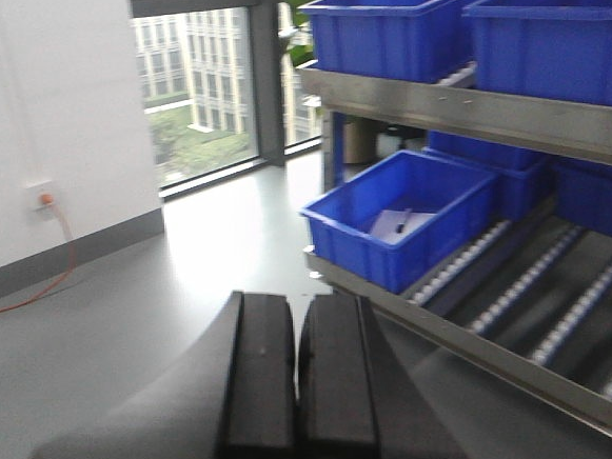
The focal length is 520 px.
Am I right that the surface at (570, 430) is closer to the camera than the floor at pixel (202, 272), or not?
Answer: Yes.
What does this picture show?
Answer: A dark gripper points into a room with a grey floor, blue bins on metal racks with rollers, a white wall and a window looking out on a building and greenery.
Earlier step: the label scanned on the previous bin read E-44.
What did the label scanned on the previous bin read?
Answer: The label read E-44.
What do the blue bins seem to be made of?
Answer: The blue bins seem to be made of plastic.
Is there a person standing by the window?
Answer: No, nobody is there.
